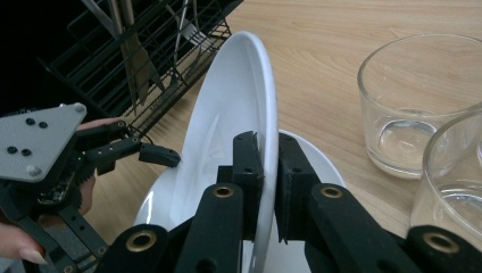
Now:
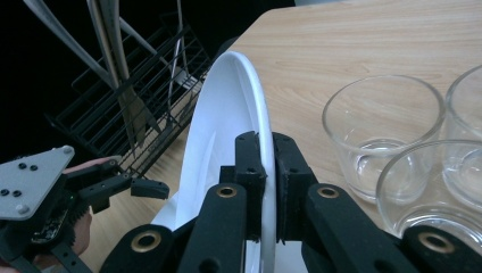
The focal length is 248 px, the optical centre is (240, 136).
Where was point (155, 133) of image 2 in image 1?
[158, 91]
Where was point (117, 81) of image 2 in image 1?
[121, 25]
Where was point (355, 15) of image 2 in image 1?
out of view
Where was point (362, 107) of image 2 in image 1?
[398, 71]
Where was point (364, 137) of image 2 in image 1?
[393, 105]
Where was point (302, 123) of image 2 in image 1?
[320, 89]
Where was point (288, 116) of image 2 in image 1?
[304, 81]
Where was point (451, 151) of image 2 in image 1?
out of view
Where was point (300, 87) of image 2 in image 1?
[319, 50]
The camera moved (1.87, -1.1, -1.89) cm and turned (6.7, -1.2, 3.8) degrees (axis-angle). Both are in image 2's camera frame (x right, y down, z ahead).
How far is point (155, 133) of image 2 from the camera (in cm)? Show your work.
Same point in image 1: (158, 91)
Lens distortion: small
Without the rotation = (158, 91) rotated by (-6.7, 1.2, -3.8) degrees = (163, 126)
Shift in x = 163 - 155 = 8 px, too small to triangulate
Depth by eye: about 39.2 cm
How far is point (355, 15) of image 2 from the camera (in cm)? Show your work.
Same point in image 1: out of view, so can't triangulate
Depth by eye: about 41.0 cm
